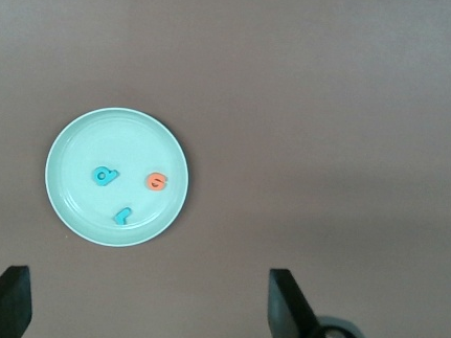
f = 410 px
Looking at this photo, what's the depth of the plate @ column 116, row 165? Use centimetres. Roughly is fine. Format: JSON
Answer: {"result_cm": 58}
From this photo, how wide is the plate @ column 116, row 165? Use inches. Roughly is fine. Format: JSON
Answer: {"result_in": 8}
